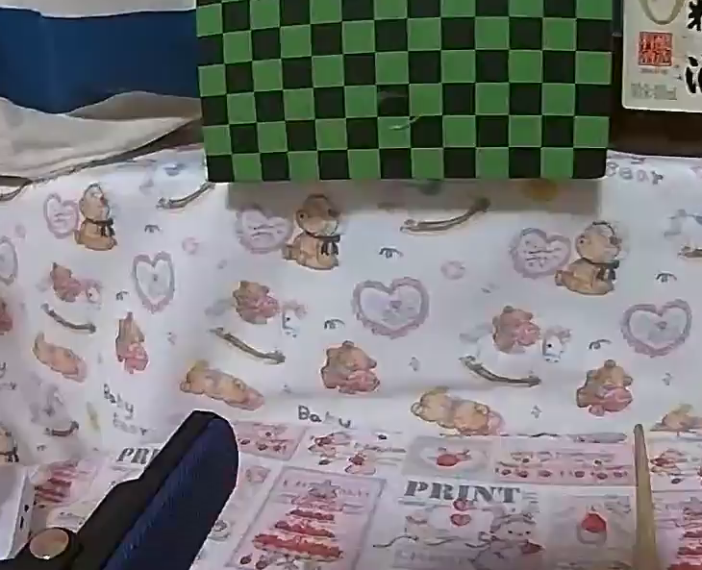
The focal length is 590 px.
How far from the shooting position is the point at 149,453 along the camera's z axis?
1.067 feet

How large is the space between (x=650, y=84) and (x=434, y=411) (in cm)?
20.3

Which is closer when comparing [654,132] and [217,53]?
[217,53]

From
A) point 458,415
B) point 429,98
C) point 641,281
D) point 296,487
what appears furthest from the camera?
point 458,415

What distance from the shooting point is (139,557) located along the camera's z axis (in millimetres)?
78

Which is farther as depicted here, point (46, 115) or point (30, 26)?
point (46, 115)

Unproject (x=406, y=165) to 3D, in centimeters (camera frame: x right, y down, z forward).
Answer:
(2.2, -4.9, 23.9)

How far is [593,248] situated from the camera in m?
0.256

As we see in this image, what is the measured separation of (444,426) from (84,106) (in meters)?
0.285

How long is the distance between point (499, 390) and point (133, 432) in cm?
21.7

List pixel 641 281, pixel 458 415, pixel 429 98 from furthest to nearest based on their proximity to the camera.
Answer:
pixel 458 415
pixel 641 281
pixel 429 98

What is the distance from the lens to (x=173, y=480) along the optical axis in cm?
9.2

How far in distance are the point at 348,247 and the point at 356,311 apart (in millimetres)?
33

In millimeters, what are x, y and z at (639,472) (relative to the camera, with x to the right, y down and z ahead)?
(137, 95, 255)

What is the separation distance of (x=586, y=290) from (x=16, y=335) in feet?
1.179

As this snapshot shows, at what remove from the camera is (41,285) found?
1.103 ft

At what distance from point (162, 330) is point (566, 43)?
247 mm

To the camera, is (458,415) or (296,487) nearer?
(296,487)

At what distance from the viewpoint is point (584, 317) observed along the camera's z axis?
0.889 feet

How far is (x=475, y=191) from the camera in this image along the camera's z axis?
0.841 feet

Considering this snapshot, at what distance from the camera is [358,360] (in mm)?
300

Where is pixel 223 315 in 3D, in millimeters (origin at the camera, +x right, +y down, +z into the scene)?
(-68, 16, 307)

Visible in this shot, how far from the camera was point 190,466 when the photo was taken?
97mm
